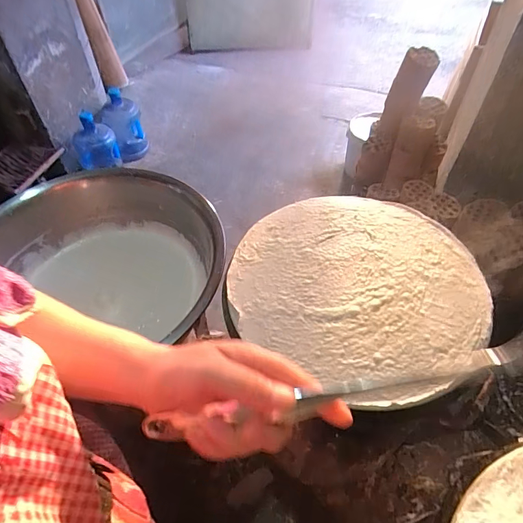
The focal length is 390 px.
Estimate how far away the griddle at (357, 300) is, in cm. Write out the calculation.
Opposite edges: (223, 290), (491, 290)
Real span ~ 40.8 cm
Span in the image = 491 - 223 = 268 px
Distance = focal length * real span / span in the image = 390 * 40.8 / 268 = 59.4 cm
